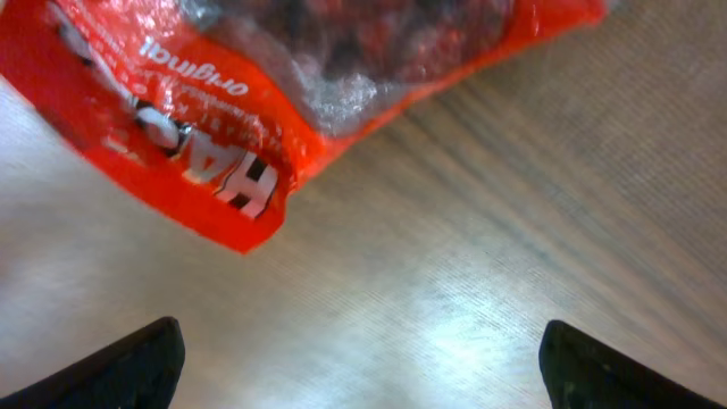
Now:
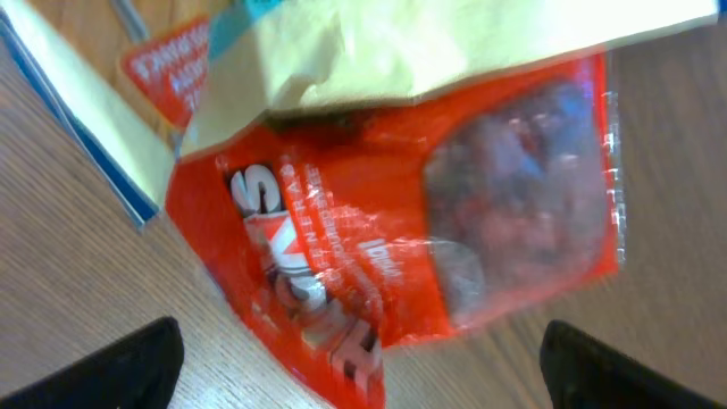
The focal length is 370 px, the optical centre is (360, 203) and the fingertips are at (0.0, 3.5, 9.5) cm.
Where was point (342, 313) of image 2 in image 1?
[215, 145]
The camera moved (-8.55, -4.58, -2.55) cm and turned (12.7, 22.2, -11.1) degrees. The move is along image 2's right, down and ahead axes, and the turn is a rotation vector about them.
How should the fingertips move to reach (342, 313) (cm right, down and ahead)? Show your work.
Match in image 1: (215, 145)
Lens distortion: small
With the camera's turn undone = (215, 145) rotated by (-12.7, -22.2, 11.1) degrees = (26, 174)
Parallax in x = 26 − 342 = -316 px
Pixels from centre = 26 − 360 = -334 px
Depth = (focal length × move right − pixels from centre × move ahead) ÷ parallax = (370 × (-8.55) − (-334) × (-2.55)) ÷ (-316) = (-3163.5 − 851.7) ÷ (-316) = -4015.2 ÷ (-316) = 12.7 cm
Right of the camera = (x − centre x) × depth ÷ focal length = (342 − 360) × 12.7 ÷ 370 = -0.6 cm
Down from the camera = (y − centre y) × depth ÷ focal length = (313 − 203) × 12.7 ÷ 370 = 3.8 cm
Offset = (right, down, depth) − fingertips = (-0.6, 3.8, 12.7) − (0.0, 3.5, 9.5) = (-0.6, 0.3, 3.2) cm
Between the fingers? no
